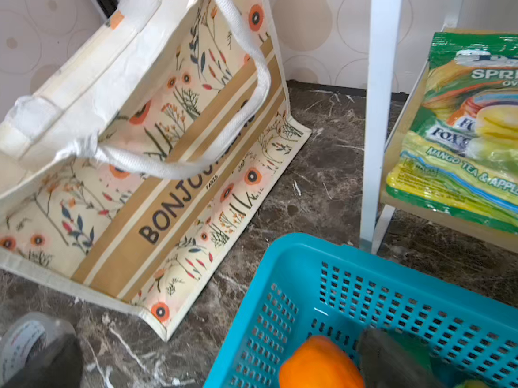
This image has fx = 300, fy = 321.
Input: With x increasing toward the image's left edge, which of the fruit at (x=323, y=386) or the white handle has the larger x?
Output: The white handle.
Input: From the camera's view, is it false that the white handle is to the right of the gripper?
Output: Yes.
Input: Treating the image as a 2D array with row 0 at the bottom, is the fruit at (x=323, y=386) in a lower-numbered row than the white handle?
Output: Yes.
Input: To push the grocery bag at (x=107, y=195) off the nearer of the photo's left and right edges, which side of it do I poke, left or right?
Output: Right.
